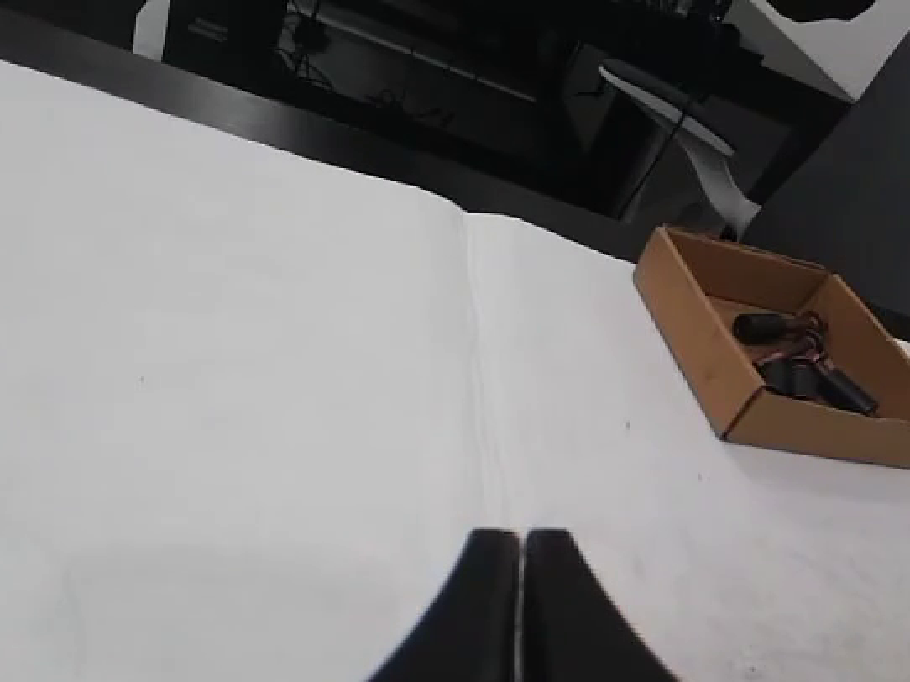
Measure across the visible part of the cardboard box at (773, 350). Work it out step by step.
Real span ~ 18.5 cm
Edge pixels: (670, 228), (868, 461)
Apparent span = sqrt((868 - 670)**2 + (461 - 228)**2) = 306 px
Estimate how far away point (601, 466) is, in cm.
37.9
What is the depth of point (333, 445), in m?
0.322
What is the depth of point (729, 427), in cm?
42.9
